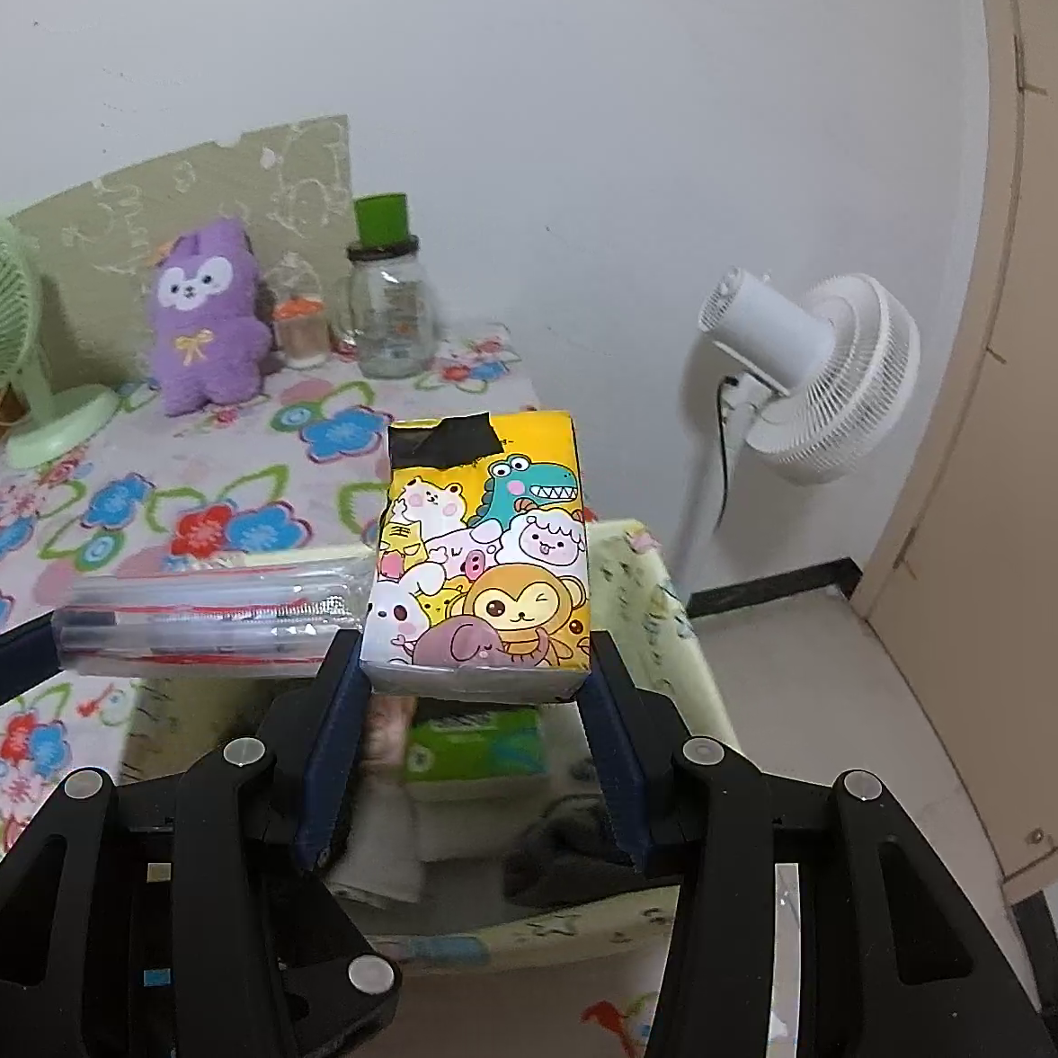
If you measured both the purple plush at (208,350) and the cartoon tissue pack at (478,605), which would turn out narrower? the cartoon tissue pack
From the camera's view, to reach the purple plush at (208,350), which way must the cartoon tissue pack at (478,605) travel horizontally? left
which way does the purple plush at (208,350) move in the image to get to the cartoon tissue pack at (478,605), up or down? down
compared to the purple plush at (208,350), is the cartoon tissue pack at (478,605) farther from or closer to the camera? closer
